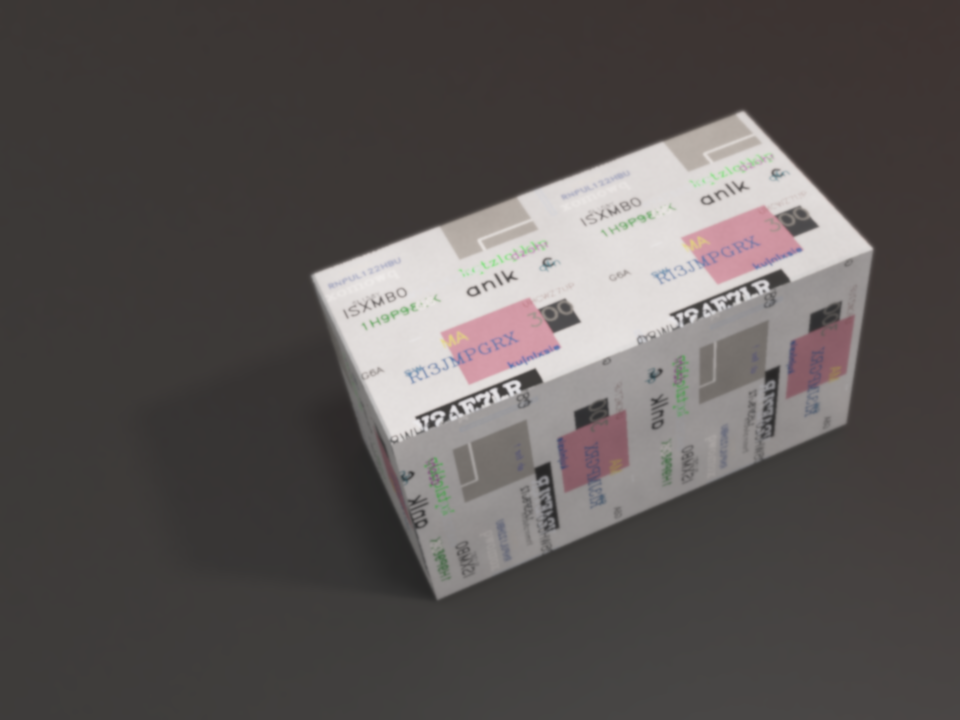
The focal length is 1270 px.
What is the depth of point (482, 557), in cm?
34.2
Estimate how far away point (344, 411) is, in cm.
39.7
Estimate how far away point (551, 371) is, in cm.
30.2
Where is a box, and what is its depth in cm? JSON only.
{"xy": [598, 346], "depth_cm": 30.5}
